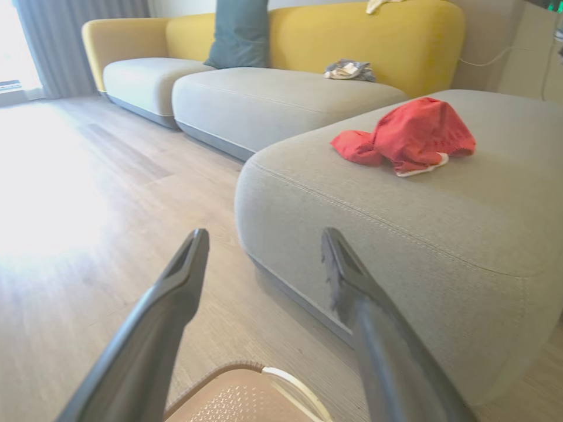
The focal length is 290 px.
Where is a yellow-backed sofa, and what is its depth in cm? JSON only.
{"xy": [369, 36], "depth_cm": 123.7}
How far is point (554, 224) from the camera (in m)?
0.37
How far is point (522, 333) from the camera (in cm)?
32.5
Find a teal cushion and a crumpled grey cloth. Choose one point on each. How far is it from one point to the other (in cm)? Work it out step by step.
Teal cushion: pixel (241, 31), depth ~ 161.9 cm
Crumpled grey cloth: pixel (349, 69), depth ~ 118.1 cm
Difference in the image plane ~ 65.0 cm
Depth difference = 161.9 - 118.1 = 43.8 cm
Straight-line distance = sqrt(difference in the image plane**2 + depth difference**2) = sqrt(65.0**2 + 43.8**2) = 78.4 cm
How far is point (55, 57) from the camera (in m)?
2.60
